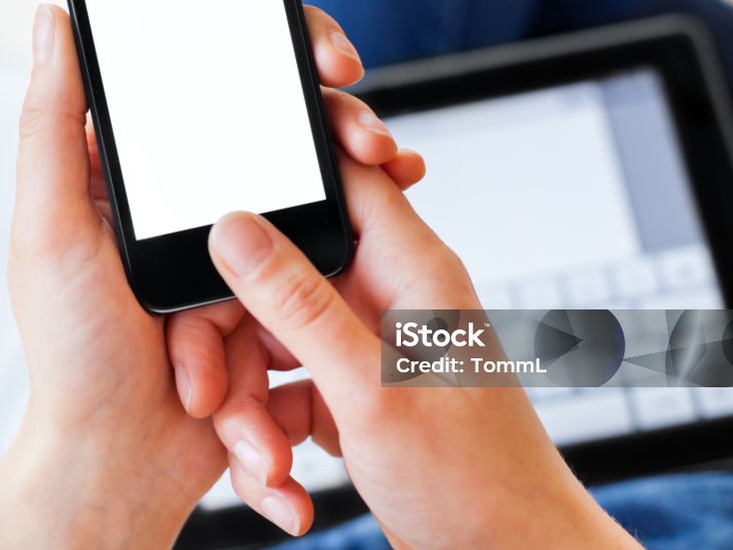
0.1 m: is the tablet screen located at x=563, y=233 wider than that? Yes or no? yes
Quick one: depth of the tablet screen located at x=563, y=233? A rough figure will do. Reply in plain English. Maybe 0.47 m.
